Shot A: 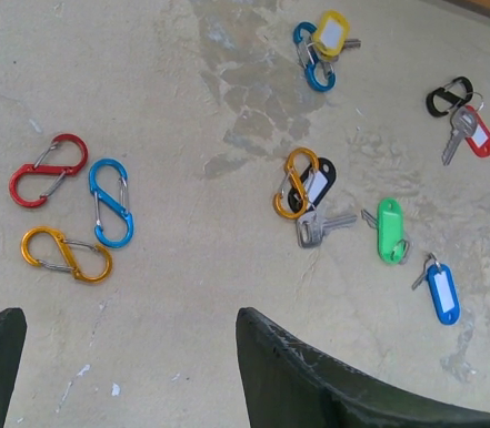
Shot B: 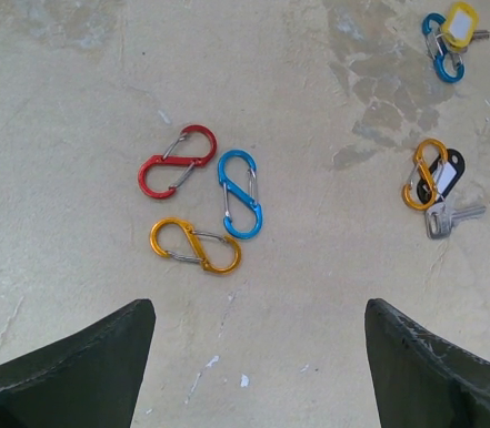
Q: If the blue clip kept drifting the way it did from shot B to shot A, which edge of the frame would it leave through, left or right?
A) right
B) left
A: B)
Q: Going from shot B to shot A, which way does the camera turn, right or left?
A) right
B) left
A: A)
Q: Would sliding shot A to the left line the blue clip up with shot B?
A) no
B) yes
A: A)
